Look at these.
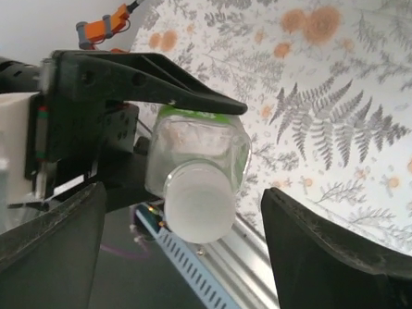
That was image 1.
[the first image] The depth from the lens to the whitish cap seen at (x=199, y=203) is 16.0 cm.
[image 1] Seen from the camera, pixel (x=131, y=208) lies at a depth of 63.8 cm.
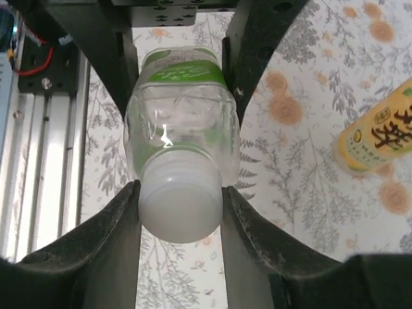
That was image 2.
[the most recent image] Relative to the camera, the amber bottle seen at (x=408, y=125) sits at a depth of 34.5 cm.
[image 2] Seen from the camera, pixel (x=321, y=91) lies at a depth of 50.5 cm.
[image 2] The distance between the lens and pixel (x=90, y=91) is 45.1 cm.
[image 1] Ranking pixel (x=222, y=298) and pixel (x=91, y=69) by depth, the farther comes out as pixel (x=222, y=298).
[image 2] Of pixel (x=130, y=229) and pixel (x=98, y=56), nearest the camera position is pixel (x=130, y=229).
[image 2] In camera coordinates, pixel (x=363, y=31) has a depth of 55.6 cm.
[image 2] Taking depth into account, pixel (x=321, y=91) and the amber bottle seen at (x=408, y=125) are 17.3 cm apart.
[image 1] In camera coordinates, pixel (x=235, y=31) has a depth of 52.8 cm.
